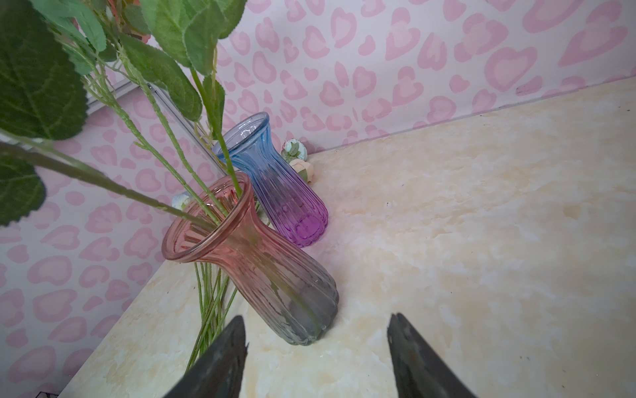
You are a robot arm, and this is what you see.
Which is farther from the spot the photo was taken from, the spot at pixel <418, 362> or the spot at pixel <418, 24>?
Looks like the spot at pixel <418, 24>.
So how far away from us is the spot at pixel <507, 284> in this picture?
About 24.6cm from the camera.
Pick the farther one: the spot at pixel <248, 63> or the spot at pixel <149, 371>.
That would be the spot at pixel <248, 63>.
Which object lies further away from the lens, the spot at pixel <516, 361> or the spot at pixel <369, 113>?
The spot at pixel <369, 113> is deeper.
